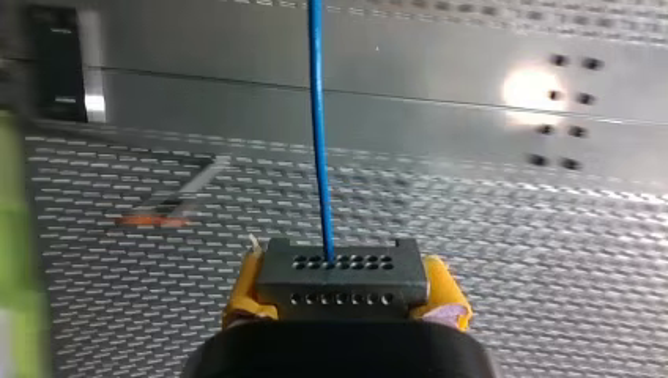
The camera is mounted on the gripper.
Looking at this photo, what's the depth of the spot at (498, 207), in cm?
About 46.5 cm from the camera.
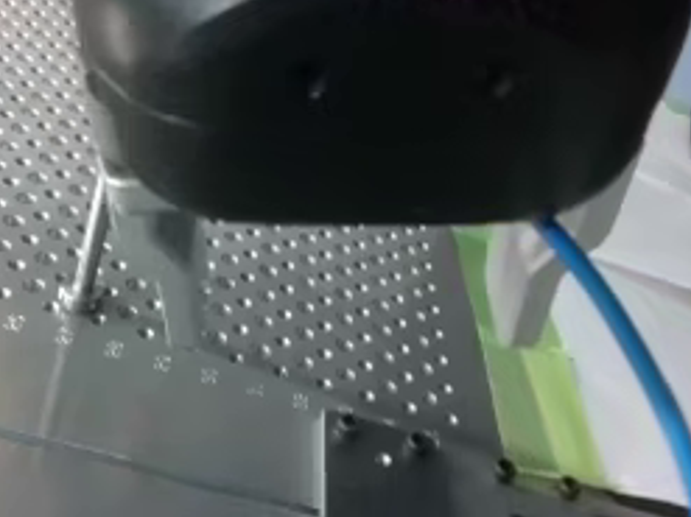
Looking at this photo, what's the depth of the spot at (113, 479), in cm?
About 28.6 cm from the camera.
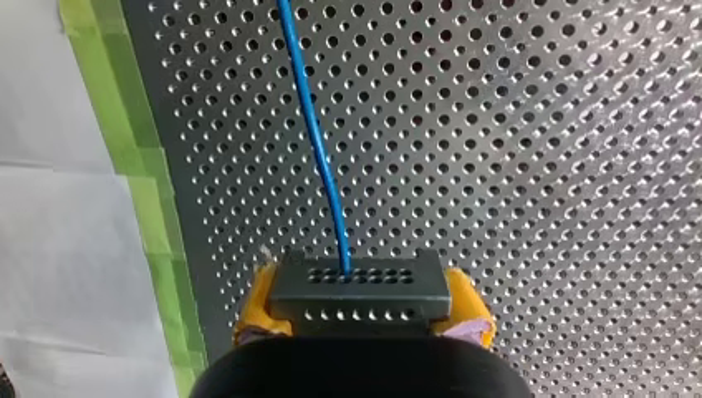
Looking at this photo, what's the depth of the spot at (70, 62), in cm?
About 39.5 cm from the camera.
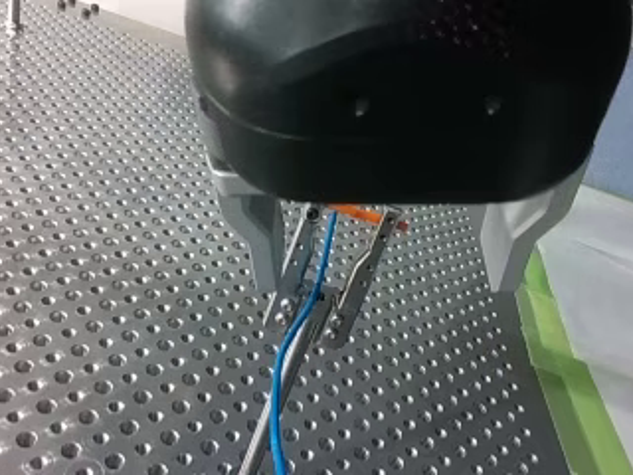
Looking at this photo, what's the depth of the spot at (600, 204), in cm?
About 79.9 cm from the camera.
